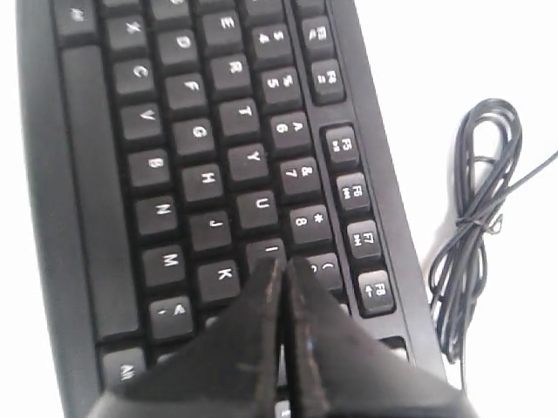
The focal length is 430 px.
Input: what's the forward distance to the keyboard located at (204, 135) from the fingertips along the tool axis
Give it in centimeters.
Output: 6.7 cm
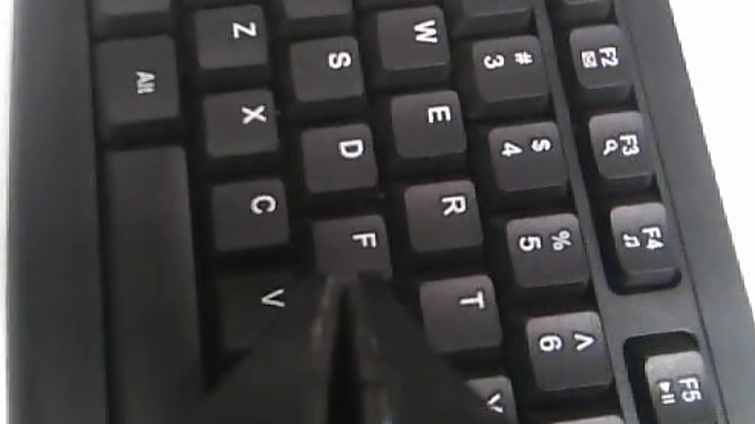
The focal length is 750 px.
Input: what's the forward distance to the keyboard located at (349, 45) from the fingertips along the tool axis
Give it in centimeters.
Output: 5.6 cm
